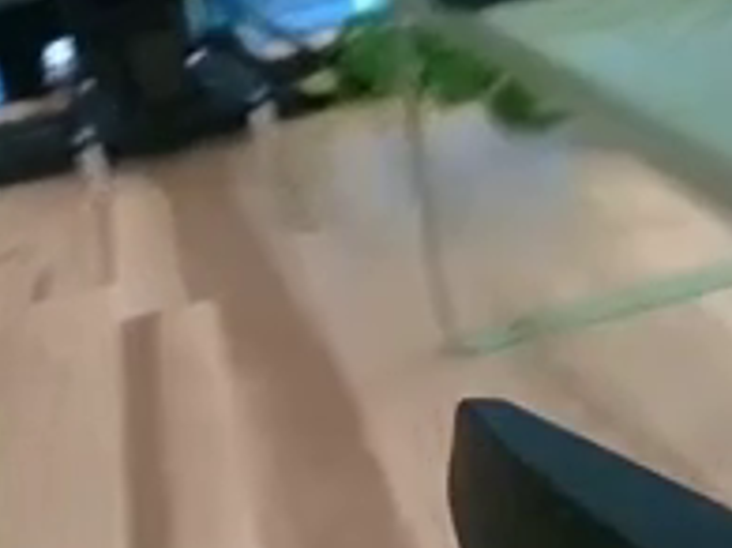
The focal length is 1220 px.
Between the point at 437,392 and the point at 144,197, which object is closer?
the point at 437,392

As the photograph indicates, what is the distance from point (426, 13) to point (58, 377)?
0.768ft

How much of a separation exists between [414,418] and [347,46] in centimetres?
23.2

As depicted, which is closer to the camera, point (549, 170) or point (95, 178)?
point (549, 170)

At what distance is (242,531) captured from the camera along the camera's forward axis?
393 millimetres

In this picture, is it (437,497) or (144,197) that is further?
(144,197)

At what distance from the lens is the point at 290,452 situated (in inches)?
16.99

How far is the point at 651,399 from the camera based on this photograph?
43.2cm

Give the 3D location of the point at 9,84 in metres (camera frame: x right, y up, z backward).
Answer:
(-0.306, 0.163, -1.004)

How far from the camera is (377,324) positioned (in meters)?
0.50

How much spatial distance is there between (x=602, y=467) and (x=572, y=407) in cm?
34.4

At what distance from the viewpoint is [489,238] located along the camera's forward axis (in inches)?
22.02

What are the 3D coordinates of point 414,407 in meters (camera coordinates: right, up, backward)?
(0.015, -0.047, -0.446)

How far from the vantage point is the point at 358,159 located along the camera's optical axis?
66.9 cm

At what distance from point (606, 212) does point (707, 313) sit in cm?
9.9

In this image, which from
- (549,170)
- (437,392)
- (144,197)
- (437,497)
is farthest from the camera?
(144,197)

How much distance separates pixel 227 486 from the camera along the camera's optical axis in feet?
1.37

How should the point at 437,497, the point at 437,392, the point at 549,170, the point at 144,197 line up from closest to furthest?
the point at 437,497 < the point at 437,392 < the point at 549,170 < the point at 144,197

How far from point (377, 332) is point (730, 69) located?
257 mm

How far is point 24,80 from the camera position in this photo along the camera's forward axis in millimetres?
1010

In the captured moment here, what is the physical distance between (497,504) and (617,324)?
1.268 feet

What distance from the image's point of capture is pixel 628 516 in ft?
0.28

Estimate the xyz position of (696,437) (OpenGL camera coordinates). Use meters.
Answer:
(0.100, -0.051, -0.410)
